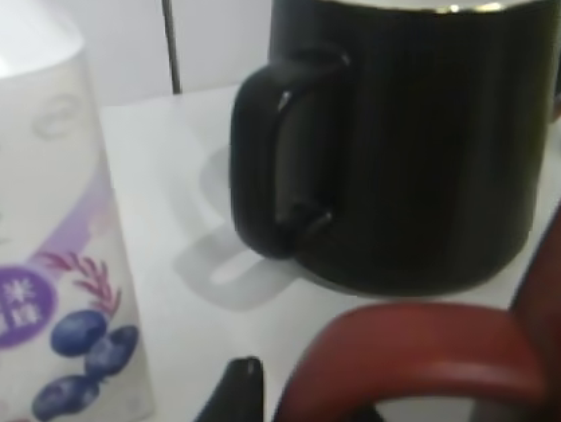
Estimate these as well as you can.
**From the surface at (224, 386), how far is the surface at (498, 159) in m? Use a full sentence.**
As the crow flies, the surface at (224, 386) to the surface at (498, 159) is 0.114 meters.

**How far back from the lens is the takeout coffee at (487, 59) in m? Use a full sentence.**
This photo doesn't show any takeout coffee.

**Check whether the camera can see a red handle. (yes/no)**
Yes

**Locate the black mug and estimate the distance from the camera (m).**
(418, 104), 0.171 meters

